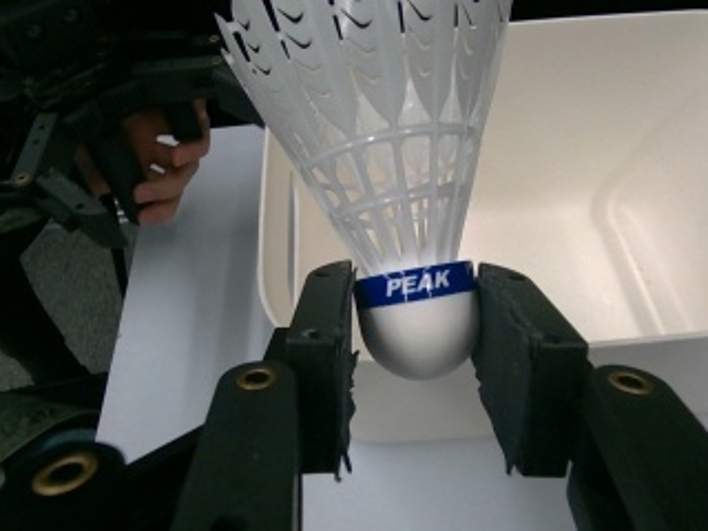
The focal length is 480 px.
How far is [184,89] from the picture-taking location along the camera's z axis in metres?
0.264

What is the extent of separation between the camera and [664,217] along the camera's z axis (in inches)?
12.68

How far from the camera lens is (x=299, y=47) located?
0.270 feet

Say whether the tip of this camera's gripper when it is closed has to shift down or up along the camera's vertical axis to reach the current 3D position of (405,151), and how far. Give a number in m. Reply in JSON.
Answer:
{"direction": "up", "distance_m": 0.027}

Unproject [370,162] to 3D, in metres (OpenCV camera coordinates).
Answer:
(0.003, -0.019, 0.089)

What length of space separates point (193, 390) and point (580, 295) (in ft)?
0.871

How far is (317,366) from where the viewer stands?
0.241 ft

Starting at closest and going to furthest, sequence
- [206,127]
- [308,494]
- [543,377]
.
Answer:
[543,377], [308,494], [206,127]

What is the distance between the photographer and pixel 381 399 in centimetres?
20.2

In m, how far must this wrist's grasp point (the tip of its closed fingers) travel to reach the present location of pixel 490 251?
0.253

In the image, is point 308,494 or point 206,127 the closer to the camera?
point 308,494

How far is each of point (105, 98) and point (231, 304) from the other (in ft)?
0.503

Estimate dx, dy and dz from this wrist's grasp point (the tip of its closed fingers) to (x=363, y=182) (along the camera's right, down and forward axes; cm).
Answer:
(-1.0, -2.2, -2.2)

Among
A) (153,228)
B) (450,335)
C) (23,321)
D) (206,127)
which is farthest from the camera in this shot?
(23,321)

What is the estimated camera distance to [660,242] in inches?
12.88

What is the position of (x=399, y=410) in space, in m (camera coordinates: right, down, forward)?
(0.021, 0.066, 0.218)

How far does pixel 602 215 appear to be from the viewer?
35.5cm

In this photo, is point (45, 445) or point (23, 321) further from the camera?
point (23, 321)

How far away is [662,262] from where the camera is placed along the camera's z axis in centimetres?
32.4

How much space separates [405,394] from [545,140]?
0.214 metres

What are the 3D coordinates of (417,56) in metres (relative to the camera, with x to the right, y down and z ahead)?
(0.011, -0.036, 0.082)

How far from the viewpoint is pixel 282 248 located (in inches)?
7.99

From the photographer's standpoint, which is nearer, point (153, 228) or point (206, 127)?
point (206, 127)

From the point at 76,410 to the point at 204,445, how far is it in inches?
19.08

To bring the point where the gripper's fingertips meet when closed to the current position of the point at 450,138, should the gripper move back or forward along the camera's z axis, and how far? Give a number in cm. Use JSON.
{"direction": "back", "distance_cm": 2.3}

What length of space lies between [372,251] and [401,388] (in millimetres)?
110

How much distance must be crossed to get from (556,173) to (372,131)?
0.296 meters
